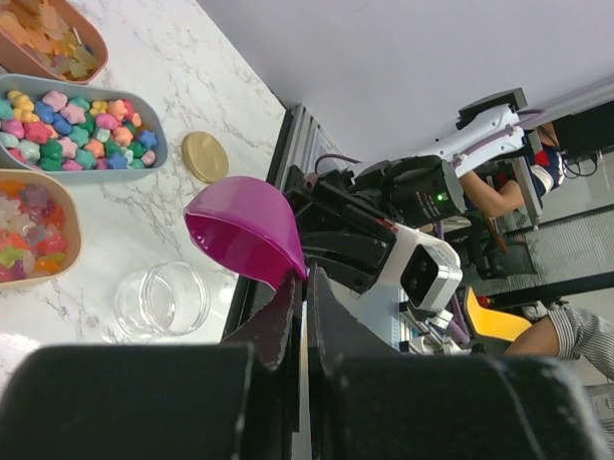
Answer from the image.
Give the 3D distance separating the spot at (163,336) and the spot at (175,182). Give it in cm. Leave out the unit.
=> 21.0
Estimate the distance from the camera to the spot at (535,5). Give it in cm. Leave out the unit.
=> 70.2
Tell me which of the spot at (159,2) and the spot at (451,73) sits nearer to the lens.
=> spot at (159,2)
what depth is the spot at (147,151) at
Give it in cm. Leave out the unit.
=> 49.6
Which object has the greater depth, the spot at (175,182) or the spot at (567,9)?
=> spot at (567,9)
